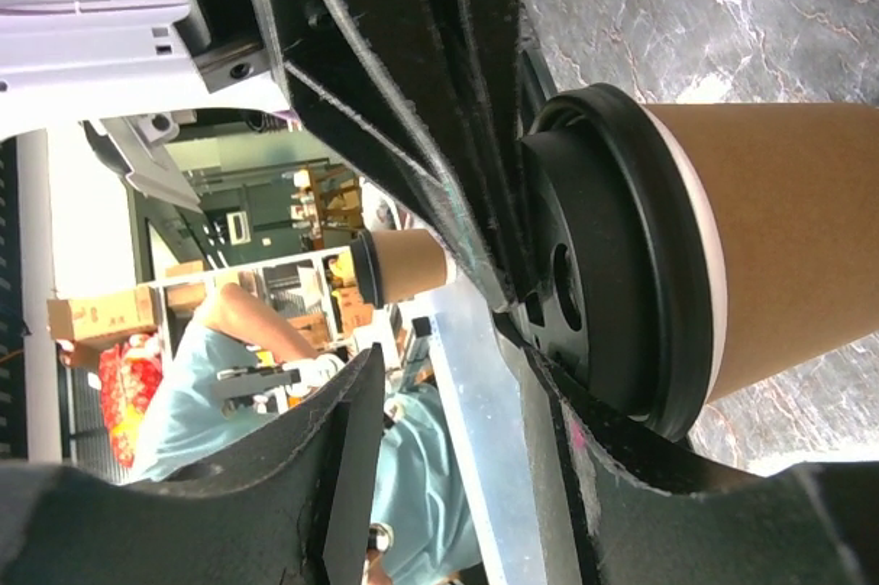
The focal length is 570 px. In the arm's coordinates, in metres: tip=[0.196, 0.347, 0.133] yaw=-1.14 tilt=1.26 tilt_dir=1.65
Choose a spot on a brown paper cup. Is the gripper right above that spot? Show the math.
Brown paper cup: pixel (816, 187)
Spot straight below the gripper: (516, 348)
Offset right in the picture ~ 0.035 m
Offset up in the picture ~ 0.053 m
Picture right, in the arm's axes = (cos(yaw), sin(yaw)) = (cos(-1.14), sin(-1.14)) = (0.418, -0.909)
Picture up, in the arm's axes = (-sin(yaw), cos(yaw)) = (0.909, 0.418)
Move = offset right * picture right + offset up * picture up = 0.035 * (0.418, -0.909) + 0.053 * (0.909, 0.418) = (0.063, -0.010) m
Target = tip + move = (0.196, 0.347) + (0.063, -0.010) = (0.259, 0.337) m
Distance to move = sqrt(0.063**2 + (-0.010)**2) = 0.064 m
Lined up (within 0.02 m)? 0.064 >= 0.02, so no
